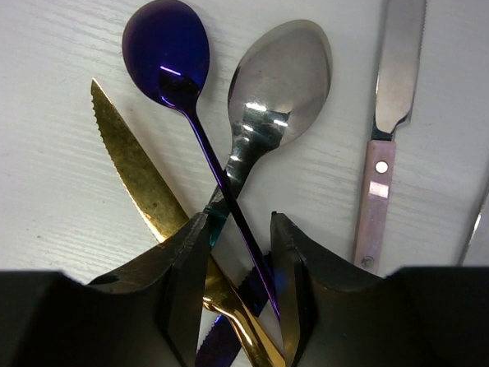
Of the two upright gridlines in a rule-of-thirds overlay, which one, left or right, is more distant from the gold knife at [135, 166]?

right

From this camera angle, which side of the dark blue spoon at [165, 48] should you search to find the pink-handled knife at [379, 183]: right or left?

right

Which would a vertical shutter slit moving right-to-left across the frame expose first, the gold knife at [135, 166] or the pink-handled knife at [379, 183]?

the pink-handled knife

